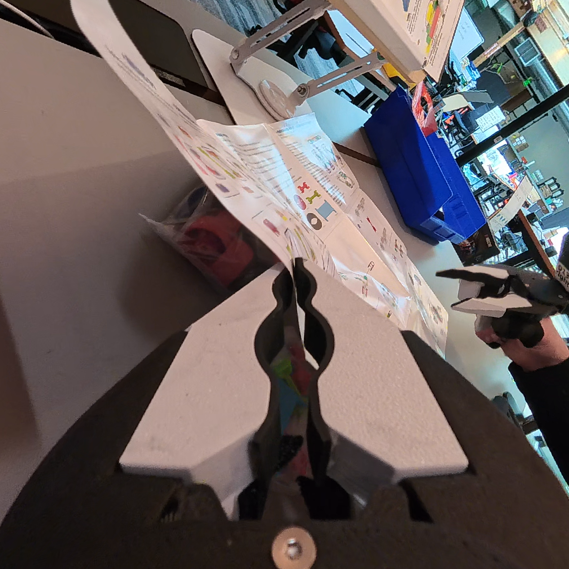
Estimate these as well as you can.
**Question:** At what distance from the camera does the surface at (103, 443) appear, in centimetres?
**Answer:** roughly 6.7 cm

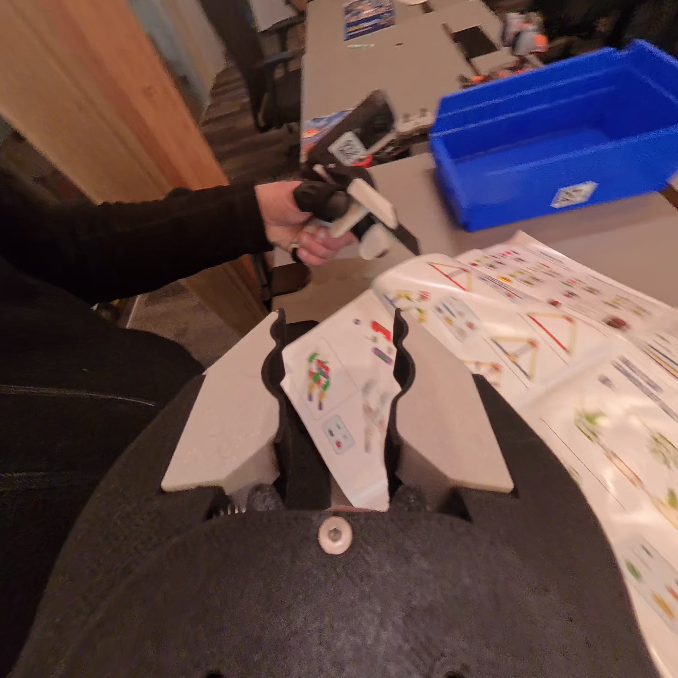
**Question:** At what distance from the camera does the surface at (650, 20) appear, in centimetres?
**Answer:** roughly 191.7 cm

